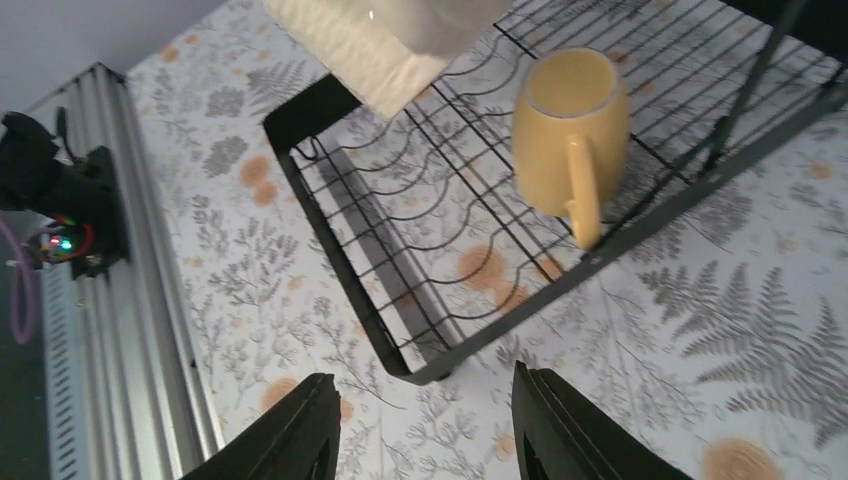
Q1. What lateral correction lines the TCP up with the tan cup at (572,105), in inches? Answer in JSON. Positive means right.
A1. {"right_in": 3.1}

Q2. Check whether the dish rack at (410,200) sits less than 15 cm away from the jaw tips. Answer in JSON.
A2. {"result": false}

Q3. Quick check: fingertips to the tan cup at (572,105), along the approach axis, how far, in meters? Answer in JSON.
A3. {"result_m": 0.188}

